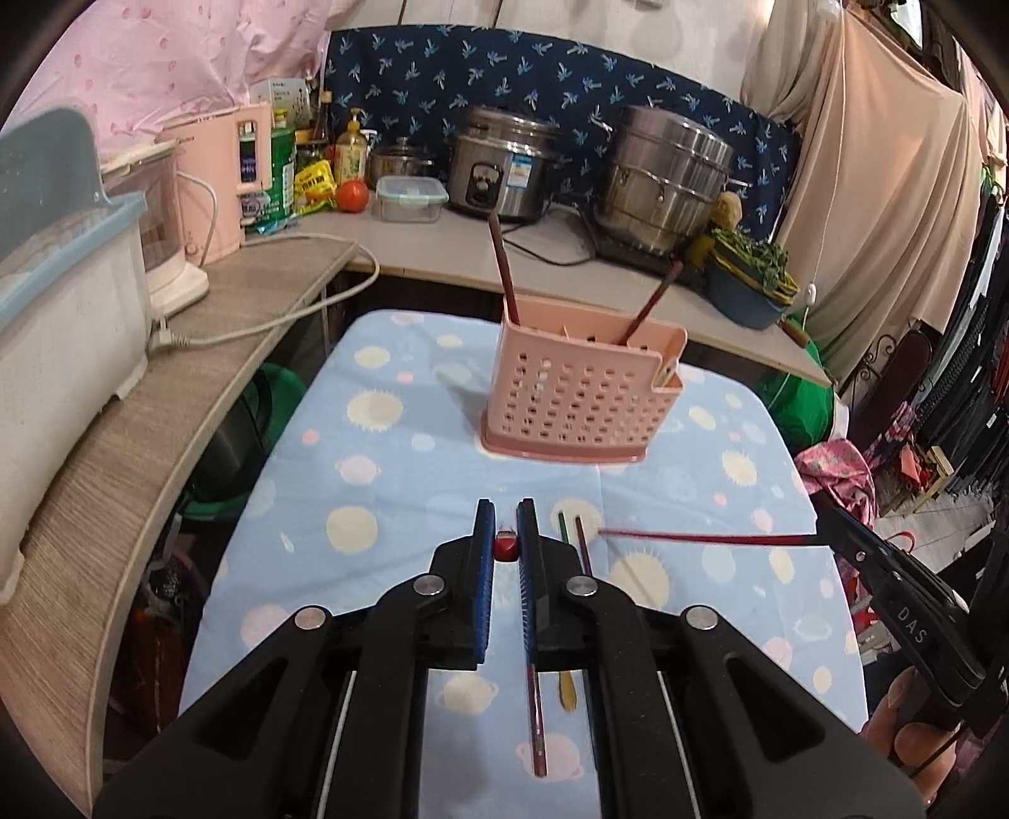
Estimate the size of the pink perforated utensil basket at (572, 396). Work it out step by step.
Real size ~ 15.9 cm
Edges: (571, 461), (599, 308)
Apparent size = sqrt((599 - 571)**2 + (461 - 308)**2) = 156 px
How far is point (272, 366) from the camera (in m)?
0.629
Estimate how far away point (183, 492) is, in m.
0.381
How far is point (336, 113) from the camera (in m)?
0.819
